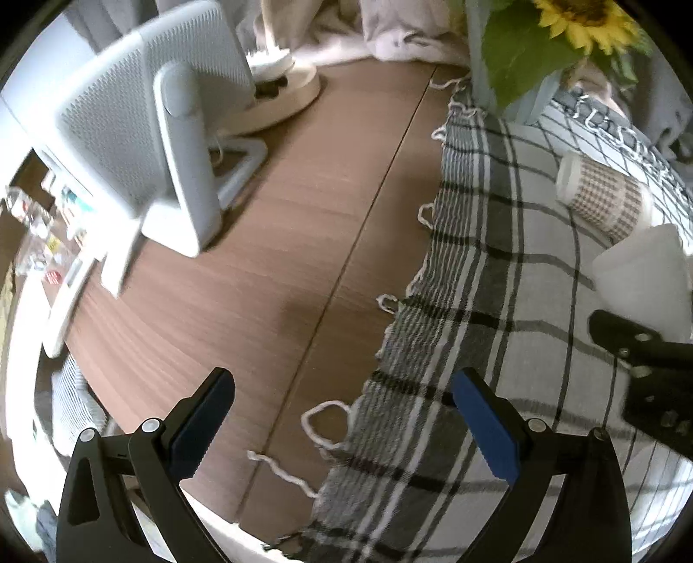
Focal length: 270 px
Relative to the camera, the white fan at [143, 130] sits at a depth of 9.7 cm.
From the lens, the wooden table at [268, 259] is about 19.1 cm away.
The range from the camera to point [207, 231] is 17.9 cm.
Along the camera's viewing axis, point [149, 219] is 21.1 cm out.
Behind point [305, 480], at a greater camera distance, sits point [218, 299], by 5.2 cm.
From the lens, point [435, 368] is about 14.5 cm away.
Measured from the camera, point [363, 328] is 16.4 cm away.
